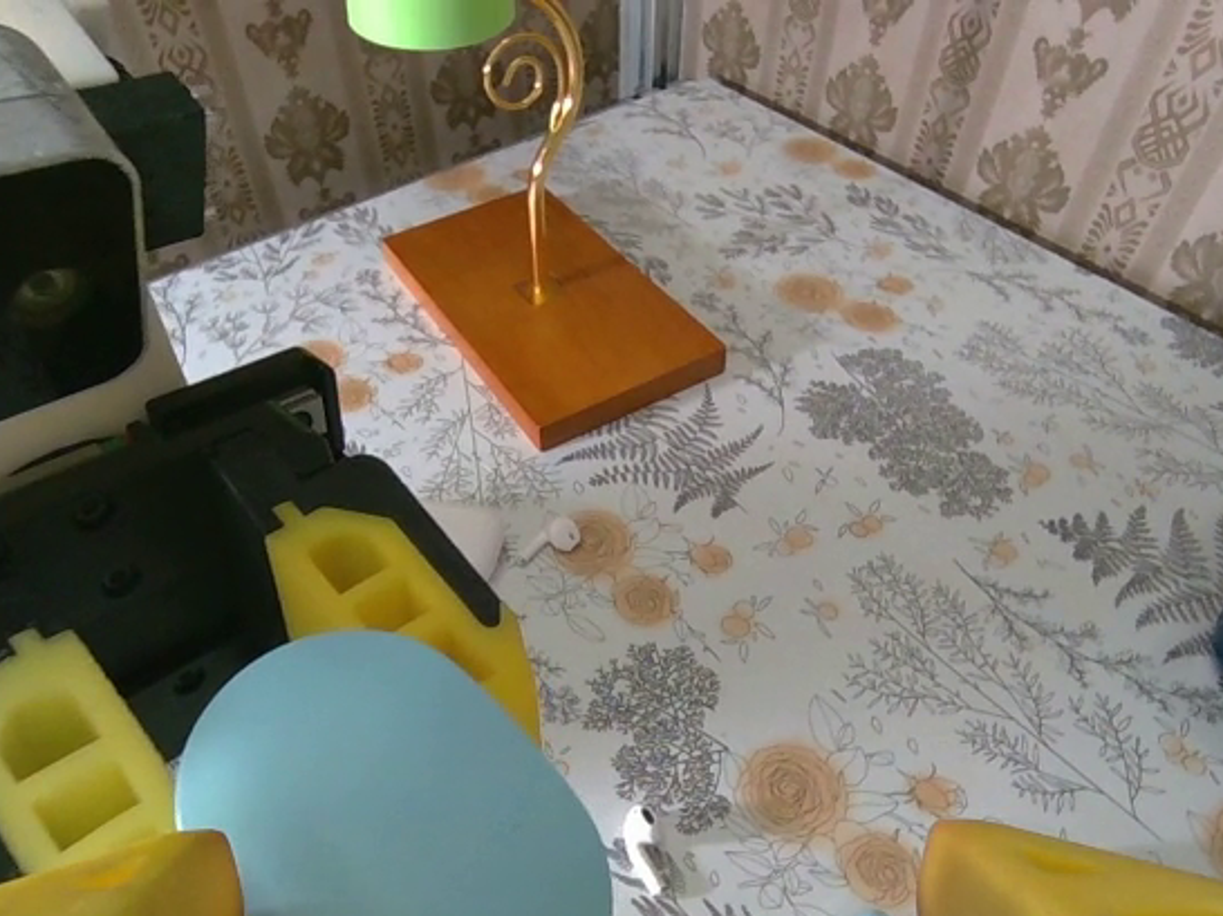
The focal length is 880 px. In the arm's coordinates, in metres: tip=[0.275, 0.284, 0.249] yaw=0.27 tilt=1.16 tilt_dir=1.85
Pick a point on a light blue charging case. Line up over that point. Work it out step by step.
Light blue charging case: pixel (424, 879)
Where the gripper would land: (581, 899)
Offset right in the picture ≈ -0.017 m
Offset up in the picture ≈ 0.001 m
Picture right, in the arm's axes = (cos(yaw), sin(yaw)) = (cos(0.27), sin(0.27)) = (0.964, 0.267)
Picture up, in the arm's axes = (-sin(yaw), cos(yaw)) = (-0.267, 0.964)
Move = offset right × picture right + offset up × picture up = -0.017 × (0.964, 0.267) + 0.001 × (-0.267, 0.964) = (-0.017, -0.004) m
Target = tip + move = (0.275, 0.284) + (-0.017, -0.004) = (0.258, 0.280) m
Length of the move = √((-0.017)² + (-0.004)²) = 0.017 m
Lined up before the move (within 0.02 m)? 0.017 < 0.02, so yes
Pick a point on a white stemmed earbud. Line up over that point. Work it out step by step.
White stemmed earbud: pixel (639, 829)
Where the gripper would land: (581, 899)
Offset right in the picture ≈ 0.018 m
Offset up in the picture ≈ 0.097 m
Picture right, in the arm's axes = (cos(yaw), sin(yaw)) = (cos(0.27), sin(0.27)) = (0.964, 0.267)
Picture up, in the arm's axes = (-sin(yaw), cos(yaw)) = (-0.267, 0.964)
Move = offset right × picture right + offset up × picture up = 0.018 × (0.964, 0.267) + 0.097 × (-0.267, 0.964) = (-0.009, 0.098) m
Target = tip + move = (0.275, 0.284) + (-0.009, 0.098) = (0.266, 0.382) m
Length of the move = √((-0.009)² + 0.098²) = 0.098 m
Lined up before the move (within 0.02 m)? 0.098 ≥ 0.02, so no
